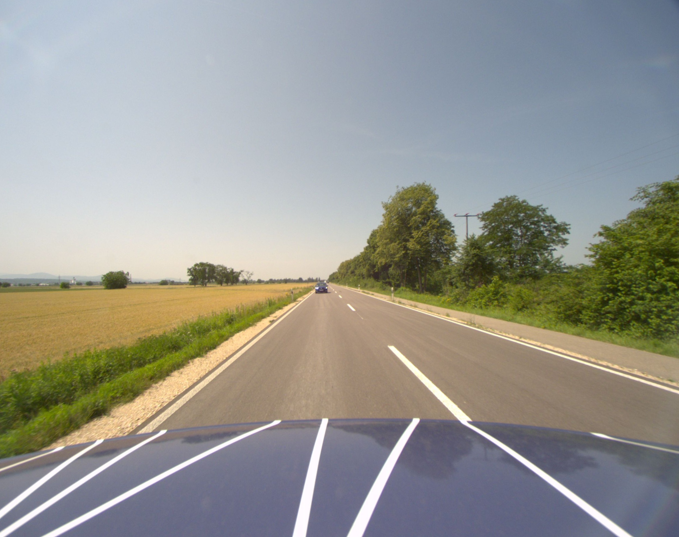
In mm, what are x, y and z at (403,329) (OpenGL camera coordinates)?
(2159, -2117, -9286)

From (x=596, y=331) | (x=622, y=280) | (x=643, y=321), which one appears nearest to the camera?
(x=643, y=321)

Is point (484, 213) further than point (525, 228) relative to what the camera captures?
Yes

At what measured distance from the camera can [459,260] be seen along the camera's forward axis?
2661cm

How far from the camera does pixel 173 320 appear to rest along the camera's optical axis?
53.1 feet

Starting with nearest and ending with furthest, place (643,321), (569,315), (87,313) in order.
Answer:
(643,321) → (569,315) → (87,313)

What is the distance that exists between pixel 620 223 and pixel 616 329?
625 centimetres

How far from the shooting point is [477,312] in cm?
1563

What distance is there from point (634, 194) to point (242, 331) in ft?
57.2

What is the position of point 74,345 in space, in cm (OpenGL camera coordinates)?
(-1013, -295, -956)

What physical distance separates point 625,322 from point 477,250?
56.3ft

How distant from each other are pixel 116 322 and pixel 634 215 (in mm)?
26857

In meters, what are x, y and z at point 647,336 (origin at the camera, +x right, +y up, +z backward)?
(9.03, -2.02, -8.33)

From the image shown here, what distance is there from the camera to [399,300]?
2644 centimetres

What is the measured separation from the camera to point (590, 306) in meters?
9.96

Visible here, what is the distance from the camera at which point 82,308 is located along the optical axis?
78.4 ft

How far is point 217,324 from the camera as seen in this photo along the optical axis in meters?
10.3

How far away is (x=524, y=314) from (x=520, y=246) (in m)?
36.7

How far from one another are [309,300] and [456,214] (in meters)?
32.4

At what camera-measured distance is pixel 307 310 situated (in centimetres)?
1551

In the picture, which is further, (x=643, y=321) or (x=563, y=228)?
(x=563, y=228)

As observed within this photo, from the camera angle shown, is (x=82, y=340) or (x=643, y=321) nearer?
(x=643, y=321)

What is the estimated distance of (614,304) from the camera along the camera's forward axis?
867 cm
